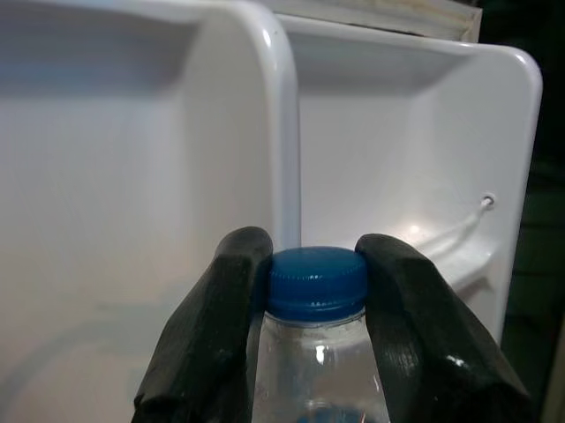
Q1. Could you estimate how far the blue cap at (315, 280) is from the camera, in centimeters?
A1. 8.5 centimeters.

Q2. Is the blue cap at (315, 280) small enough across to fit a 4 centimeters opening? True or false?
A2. True.

